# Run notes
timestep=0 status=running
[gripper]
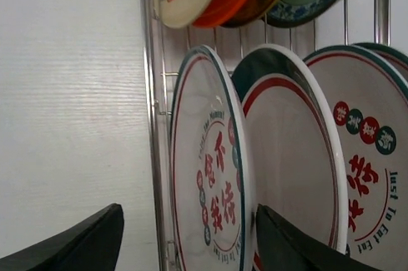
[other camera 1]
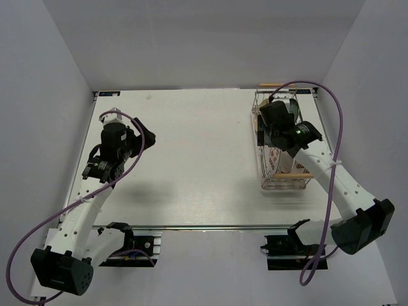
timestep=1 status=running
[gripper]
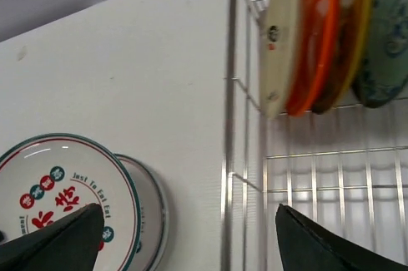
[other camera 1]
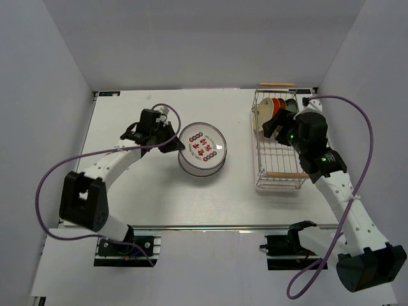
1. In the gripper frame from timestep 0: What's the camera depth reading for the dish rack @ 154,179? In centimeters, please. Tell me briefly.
Looks like 35.6 cm.
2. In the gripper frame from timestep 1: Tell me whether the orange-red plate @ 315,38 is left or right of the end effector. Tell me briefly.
Right for the orange-red plate @ 315,38.
